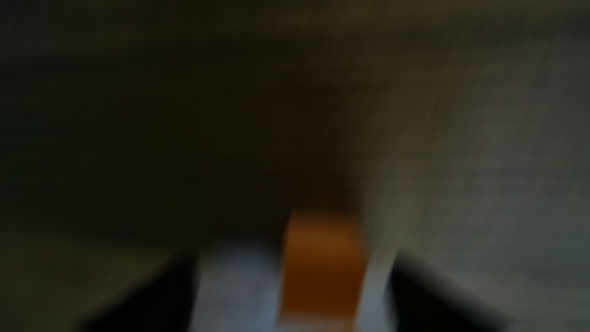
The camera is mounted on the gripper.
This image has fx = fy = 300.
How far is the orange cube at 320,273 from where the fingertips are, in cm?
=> Around 1.1 cm.
